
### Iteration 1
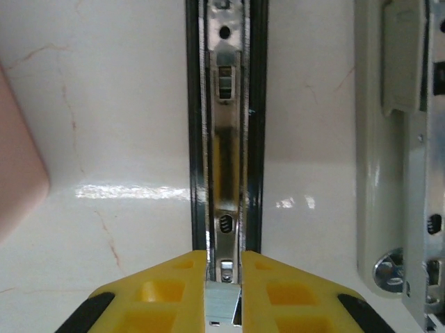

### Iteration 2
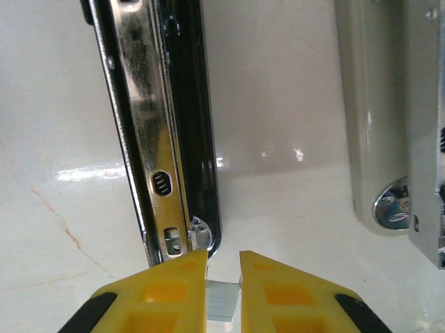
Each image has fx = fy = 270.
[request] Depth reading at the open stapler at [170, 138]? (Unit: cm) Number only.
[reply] 8.9
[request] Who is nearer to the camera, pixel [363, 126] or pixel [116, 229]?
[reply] pixel [363, 126]
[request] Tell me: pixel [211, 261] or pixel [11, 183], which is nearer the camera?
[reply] pixel [11, 183]
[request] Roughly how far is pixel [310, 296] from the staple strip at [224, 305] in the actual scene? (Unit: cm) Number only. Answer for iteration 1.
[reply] 6.3
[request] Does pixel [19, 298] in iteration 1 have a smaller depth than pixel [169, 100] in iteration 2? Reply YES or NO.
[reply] NO
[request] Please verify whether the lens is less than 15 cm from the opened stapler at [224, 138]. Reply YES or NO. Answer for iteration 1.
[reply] YES
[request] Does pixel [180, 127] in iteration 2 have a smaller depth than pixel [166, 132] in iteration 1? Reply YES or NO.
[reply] YES
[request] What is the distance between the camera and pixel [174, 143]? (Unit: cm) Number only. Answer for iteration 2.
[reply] 9.0
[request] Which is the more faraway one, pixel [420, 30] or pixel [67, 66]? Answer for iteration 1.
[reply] pixel [67, 66]
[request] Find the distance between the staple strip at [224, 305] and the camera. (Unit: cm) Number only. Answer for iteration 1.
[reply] 11.8
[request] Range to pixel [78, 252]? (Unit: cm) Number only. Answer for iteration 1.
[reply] 15.7
